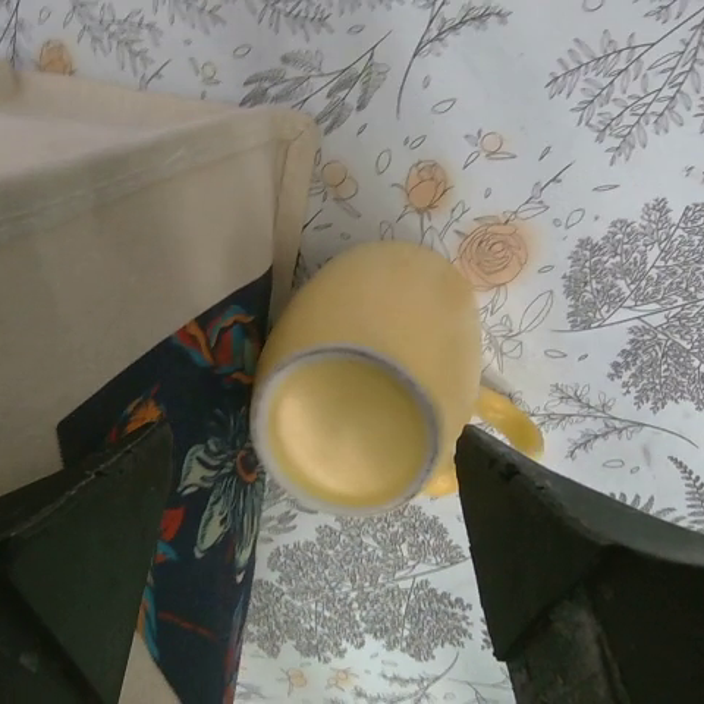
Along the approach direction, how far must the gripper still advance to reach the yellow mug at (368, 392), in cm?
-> 1.2cm
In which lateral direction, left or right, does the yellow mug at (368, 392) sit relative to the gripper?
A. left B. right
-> B. right
